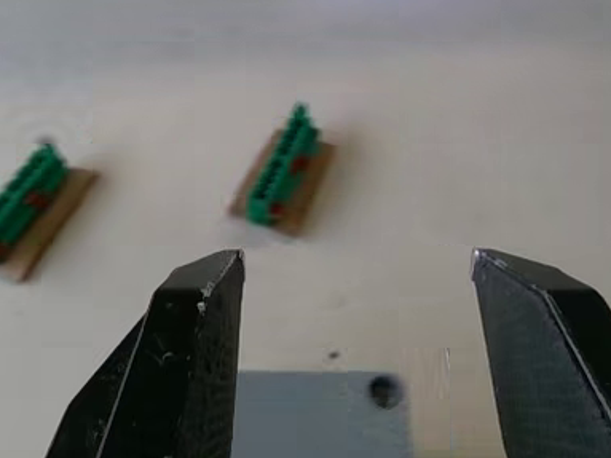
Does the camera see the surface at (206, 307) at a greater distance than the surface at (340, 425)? No
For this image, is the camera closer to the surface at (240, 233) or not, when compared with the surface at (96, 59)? Yes
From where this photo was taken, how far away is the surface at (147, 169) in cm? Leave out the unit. 24.3
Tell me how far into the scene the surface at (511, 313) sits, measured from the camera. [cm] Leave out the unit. 8.5
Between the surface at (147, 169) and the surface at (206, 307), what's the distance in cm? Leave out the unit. 17.9
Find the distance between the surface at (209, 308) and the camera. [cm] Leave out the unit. 7.6
